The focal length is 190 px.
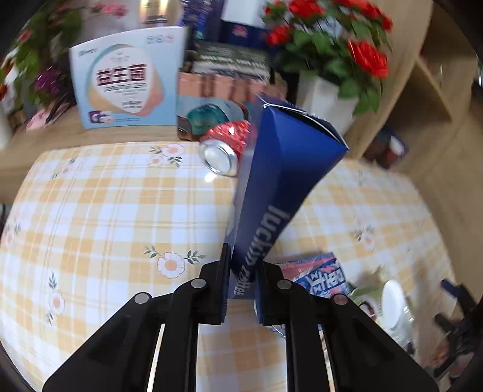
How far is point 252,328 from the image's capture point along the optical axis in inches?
6.22

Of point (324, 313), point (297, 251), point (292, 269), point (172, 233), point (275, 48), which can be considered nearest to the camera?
point (324, 313)

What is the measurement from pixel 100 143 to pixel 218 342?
1.404 ft

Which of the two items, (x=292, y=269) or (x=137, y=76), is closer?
(x=292, y=269)

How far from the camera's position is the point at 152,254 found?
184mm

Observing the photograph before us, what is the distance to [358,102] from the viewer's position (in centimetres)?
23.0

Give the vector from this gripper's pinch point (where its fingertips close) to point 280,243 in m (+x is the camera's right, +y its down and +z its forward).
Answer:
(0.052, 0.020, 0.099)

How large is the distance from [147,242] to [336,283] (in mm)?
225

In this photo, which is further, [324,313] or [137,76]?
[137,76]

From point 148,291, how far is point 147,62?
383mm

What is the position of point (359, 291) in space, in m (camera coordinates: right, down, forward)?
(0.157, 0.120, 0.186)

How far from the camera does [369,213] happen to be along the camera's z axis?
0.308 meters

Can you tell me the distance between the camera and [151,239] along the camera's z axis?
195mm

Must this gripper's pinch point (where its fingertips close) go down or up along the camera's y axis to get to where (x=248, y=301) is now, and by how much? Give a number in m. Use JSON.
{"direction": "down", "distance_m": 0.072}

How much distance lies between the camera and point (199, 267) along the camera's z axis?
189 mm

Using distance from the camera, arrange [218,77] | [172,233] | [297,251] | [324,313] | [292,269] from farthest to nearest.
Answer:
[218,77], [297,251], [172,233], [292,269], [324,313]

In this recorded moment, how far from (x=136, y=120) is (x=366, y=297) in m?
0.524

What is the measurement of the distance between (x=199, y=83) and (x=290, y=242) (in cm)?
28.3

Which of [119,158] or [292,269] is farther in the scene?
[119,158]

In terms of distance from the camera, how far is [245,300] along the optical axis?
0.176 metres

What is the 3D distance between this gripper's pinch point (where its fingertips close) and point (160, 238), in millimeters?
115

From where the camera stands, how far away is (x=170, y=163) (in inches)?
10.78

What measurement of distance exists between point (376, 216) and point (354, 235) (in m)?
0.105

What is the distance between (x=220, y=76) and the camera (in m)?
0.252

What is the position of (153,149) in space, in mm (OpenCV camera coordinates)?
(-148, -87, 284)

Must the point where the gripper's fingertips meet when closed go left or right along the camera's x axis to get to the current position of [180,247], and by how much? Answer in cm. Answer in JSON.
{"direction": "left", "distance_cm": 6.7}

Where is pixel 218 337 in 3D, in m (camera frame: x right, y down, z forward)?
(-0.022, 0.135, 0.146)
